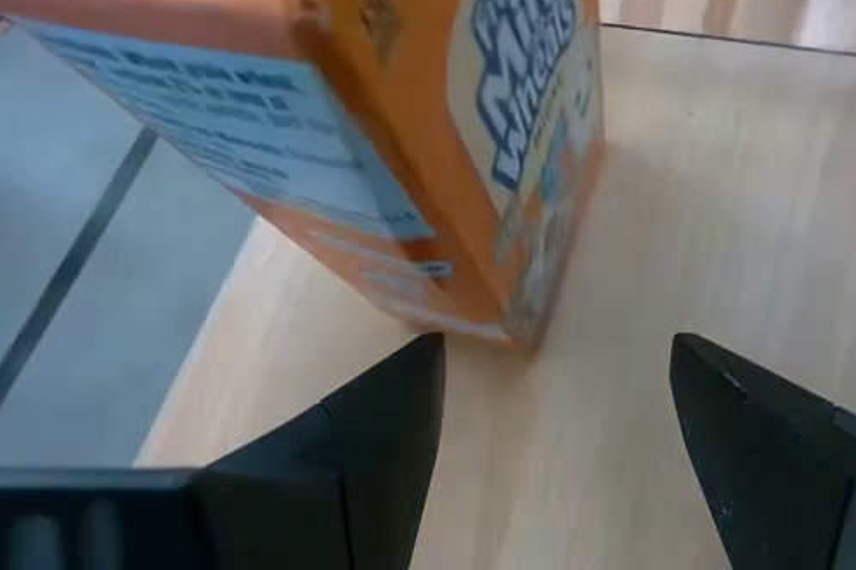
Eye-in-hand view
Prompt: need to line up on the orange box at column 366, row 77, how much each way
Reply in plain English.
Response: Pointing the fingers straight at the orange box at column 366, row 77 calls for a shift of 2.3 centimetres to the left and 5.4 centimetres up.

